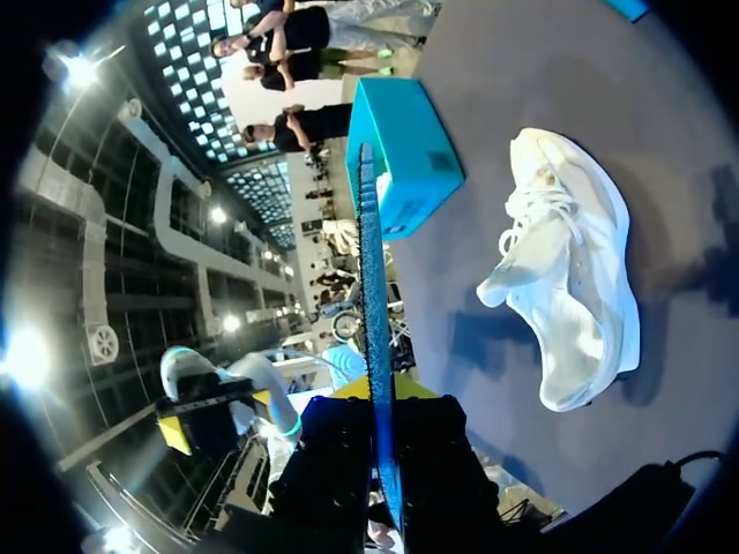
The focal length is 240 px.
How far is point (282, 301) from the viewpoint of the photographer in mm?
7506

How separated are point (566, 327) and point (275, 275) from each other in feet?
26.844

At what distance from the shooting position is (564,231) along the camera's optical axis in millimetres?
144

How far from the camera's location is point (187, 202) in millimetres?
4814

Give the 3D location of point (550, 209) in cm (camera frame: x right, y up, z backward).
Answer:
(13.7, 6.2, -16.1)

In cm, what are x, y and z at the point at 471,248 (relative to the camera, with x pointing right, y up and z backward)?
(16.3, 6.6, -43.5)

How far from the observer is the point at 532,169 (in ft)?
0.608

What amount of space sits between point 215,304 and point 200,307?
600mm

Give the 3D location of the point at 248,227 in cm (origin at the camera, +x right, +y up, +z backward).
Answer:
(-460.8, 188.5, -715.2)

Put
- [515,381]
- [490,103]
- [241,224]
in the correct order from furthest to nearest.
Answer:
[241,224]
[515,381]
[490,103]

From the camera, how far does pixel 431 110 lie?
0.403 m

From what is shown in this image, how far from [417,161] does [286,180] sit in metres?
7.830

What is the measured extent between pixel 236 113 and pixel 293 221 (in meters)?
3.881

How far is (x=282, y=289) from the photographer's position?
24.660ft

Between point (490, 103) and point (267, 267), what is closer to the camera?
point (490, 103)

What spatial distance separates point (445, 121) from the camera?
39.2cm

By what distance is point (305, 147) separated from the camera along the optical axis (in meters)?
1.623

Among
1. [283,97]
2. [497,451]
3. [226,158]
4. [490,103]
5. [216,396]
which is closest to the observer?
[216,396]

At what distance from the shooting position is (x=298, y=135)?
1.550 m

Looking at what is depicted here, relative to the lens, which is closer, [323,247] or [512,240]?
[512,240]

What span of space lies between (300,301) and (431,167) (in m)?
7.680

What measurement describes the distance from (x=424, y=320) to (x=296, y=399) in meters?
1.498
